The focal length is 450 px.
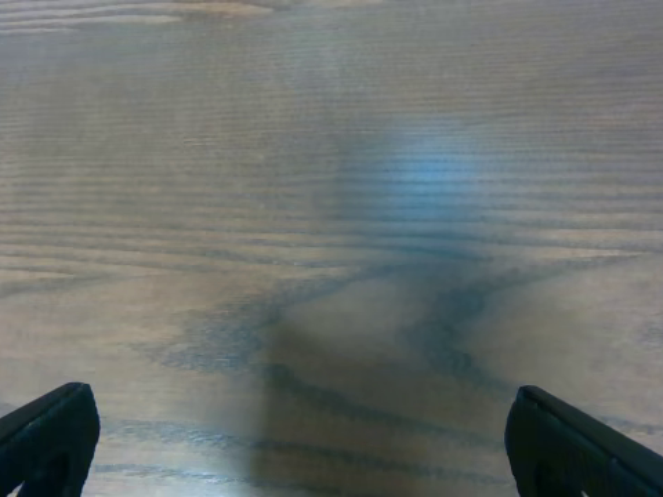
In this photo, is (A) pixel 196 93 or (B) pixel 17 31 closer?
(A) pixel 196 93

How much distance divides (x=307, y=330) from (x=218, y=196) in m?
0.085

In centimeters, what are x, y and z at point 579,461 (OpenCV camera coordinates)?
(4.0, 3.4, 7.4)

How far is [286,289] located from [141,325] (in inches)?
2.76

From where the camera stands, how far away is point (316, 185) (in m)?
0.230

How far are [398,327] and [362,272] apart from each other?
0.098 feet

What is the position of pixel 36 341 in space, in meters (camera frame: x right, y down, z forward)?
(-0.141, 0.045, 0.202)

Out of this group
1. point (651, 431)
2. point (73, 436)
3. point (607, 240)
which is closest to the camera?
point (73, 436)

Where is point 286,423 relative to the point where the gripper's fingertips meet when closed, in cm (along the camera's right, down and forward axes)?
(-1.1, 3.9, 9.0)

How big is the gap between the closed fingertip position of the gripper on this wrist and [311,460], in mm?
98

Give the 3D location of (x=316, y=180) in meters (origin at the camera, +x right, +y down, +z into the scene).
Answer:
(-0.008, -0.035, 0.232)

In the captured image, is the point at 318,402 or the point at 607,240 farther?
the point at 607,240

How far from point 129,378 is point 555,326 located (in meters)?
0.187

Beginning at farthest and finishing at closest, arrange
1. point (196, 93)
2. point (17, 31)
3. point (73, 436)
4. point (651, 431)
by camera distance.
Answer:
point (17, 31), point (196, 93), point (651, 431), point (73, 436)

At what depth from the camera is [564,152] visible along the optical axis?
9.14 inches

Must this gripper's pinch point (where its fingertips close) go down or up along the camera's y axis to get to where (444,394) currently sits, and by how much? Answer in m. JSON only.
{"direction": "down", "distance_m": 0.026}

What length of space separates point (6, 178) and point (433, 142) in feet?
0.784

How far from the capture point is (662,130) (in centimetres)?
23.5

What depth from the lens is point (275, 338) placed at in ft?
0.653

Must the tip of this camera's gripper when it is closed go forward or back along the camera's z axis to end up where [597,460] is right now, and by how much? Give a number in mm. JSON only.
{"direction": "back", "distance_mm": 24}

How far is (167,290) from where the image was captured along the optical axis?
0.210 metres

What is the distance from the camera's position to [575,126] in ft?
0.782

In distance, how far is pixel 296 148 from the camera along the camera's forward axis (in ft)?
0.789

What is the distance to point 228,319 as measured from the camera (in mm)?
203

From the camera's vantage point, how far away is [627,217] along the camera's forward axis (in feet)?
0.711

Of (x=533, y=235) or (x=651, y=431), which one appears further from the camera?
(x=533, y=235)

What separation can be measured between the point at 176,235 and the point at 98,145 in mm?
81
